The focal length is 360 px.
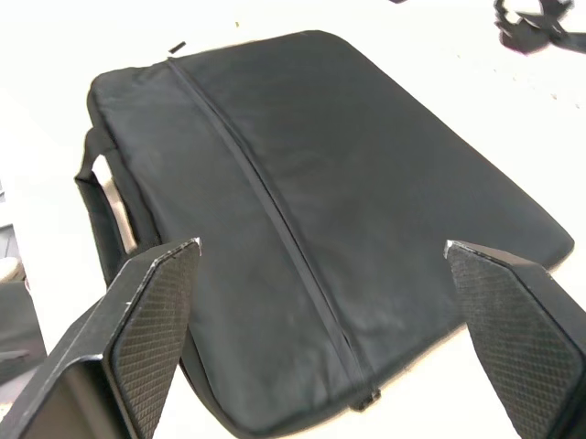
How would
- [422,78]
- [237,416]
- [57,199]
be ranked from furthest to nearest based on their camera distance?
[422,78] > [57,199] > [237,416]

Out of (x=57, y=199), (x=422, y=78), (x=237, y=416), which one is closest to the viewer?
(x=237, y=416)

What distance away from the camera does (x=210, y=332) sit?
21.8 cm

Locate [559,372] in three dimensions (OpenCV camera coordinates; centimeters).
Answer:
(4.6, 2.6, 6.1)

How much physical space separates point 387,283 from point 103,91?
32.1 cm

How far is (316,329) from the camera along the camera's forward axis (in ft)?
0.714

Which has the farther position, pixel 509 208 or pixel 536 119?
pixel 536 119

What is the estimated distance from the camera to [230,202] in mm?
264

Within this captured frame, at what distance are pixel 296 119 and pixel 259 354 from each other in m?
0.202

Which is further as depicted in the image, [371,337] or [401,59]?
[401,59]

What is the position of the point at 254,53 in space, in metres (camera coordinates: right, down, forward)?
(-0.043, -0.182, 0.393)

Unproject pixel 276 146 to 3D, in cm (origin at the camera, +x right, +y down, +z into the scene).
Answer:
(-1.3, -5.9, 29.6)

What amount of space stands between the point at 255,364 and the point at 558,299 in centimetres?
17.4

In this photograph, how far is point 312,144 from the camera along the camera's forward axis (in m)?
0.300

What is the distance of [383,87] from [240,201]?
204mm

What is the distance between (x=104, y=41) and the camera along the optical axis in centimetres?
48.2

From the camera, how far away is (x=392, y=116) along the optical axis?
0.331 meters

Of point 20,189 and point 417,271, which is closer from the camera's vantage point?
point 417,271

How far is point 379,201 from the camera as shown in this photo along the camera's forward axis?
0.865 ft

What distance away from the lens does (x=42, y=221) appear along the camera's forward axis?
0.296 meters

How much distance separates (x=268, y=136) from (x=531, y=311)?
25.9 centimetres

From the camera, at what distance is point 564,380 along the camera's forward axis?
60 mm

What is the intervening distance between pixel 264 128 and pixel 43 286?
0.209m
